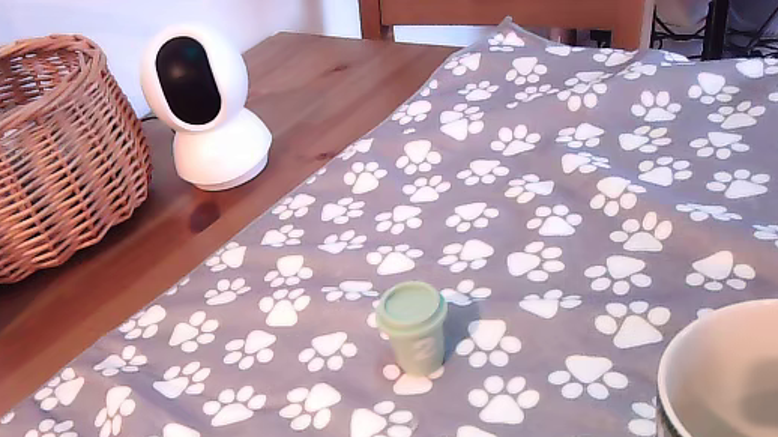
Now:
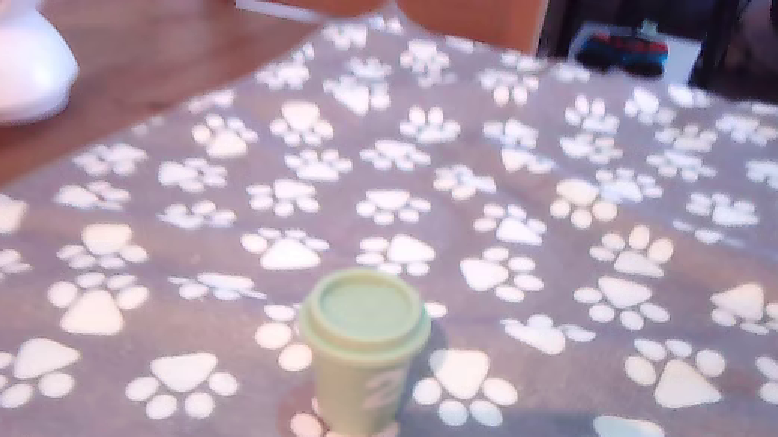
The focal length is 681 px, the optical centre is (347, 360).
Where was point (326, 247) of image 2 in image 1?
[420, 254]
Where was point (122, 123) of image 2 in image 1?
[301, 178]
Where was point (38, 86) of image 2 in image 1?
[248, 160]
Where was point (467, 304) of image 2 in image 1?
[506, 286]
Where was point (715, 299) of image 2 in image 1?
[696, 265]
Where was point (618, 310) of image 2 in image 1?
[613, 280]
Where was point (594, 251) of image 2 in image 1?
[613, 235]
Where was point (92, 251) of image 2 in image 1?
[282, 274]
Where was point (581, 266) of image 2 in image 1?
[598, 248]
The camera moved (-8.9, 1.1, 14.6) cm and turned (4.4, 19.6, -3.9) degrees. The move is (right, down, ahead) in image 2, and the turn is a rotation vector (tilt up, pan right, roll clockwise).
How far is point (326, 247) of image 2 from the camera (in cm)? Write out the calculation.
Same point in image 1: (420, 254)
Lens distortion: small
Corrected for the turn = (420, 254) rotated by (-4.4, -19.6, 3.9) degrees = (190, 303)
Disparity in x = 190 - 326 = -136 px
Pixels from centre = 190 - 347 = -157 px
Depth = (focal length · move right - pixels from centre · move ahead) / disparity = (681 · (-8.9) - (-157) · 14.6) / (-136) = (-6060.9 - (-2292.2)) / (-136) = -3768.7 / (-136) = 27.7 cm
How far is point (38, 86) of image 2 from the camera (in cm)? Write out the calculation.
Same point in image 1: (248, 160)
Lens distortion: small
Corrected for the turn = (248, 160) rotated by (-4.4, -19.6, 3.9) degrees = (6, 182)
Disparity in y = 182 - 86 = 96 px
Pixels from centre = 182 - 360 = -178 px
Depth = (focal length · move down - pixels from centre · move ahead) / disparity = (681 · 1.1 - (-178) · 14.6) / 96 = (749.1 - (-2598.8)) / 96 = 3347.9 / 96 = 34.9 cm
